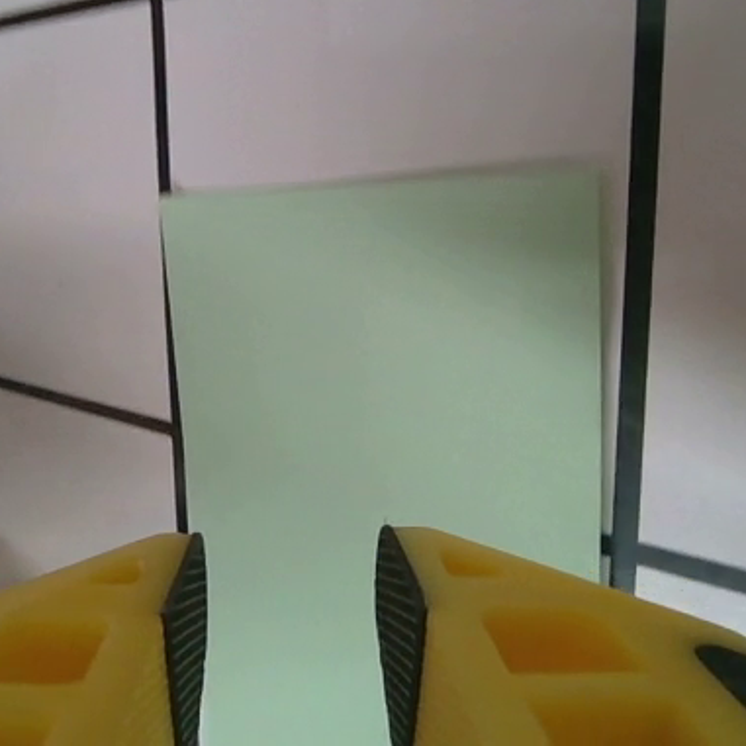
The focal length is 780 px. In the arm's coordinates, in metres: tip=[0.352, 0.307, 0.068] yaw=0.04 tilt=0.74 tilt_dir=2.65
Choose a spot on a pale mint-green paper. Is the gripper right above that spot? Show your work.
Pale mint-green paper: pixel (386, 339)
Where the gripper would land: (483, 447)
Offset right in the picture ≈ -0.019 m
Offset up in the picture ≈ 0.017 m
Picture right, in the arm's axes = (cos(yaw), sin(yaw)) = (cos(0.04), sin(0.04)) = (0.999, 0.040)
Picture up, in the arm's axes = (-sin(yaw), cos(yaw)) = (-0.040, 0.999)
Move = offset right × picture right + offset up × picture up = -0.019 × (0.999, 0.040) + 0.017 × (-0.040, 0.999) = (-0.020, 0.016) m
New position = tip + move = (0.352, 0.307) + (-0.020, 0.016) = (0.332, 0.323) m
Distance to move = √((-0.020)² + 0.016²) = 0.026 m
Lined up (within 0.02 m)? 0.026 ≥ 0.02, so no
